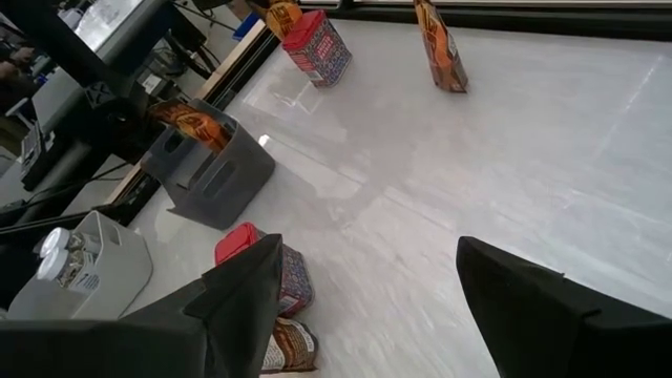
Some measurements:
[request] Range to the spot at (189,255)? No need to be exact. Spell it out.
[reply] Nineteen inches.
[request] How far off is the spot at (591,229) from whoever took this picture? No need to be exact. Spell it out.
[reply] Nine inches.
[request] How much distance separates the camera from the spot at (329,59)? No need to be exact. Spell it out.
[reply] Nineteen inches.
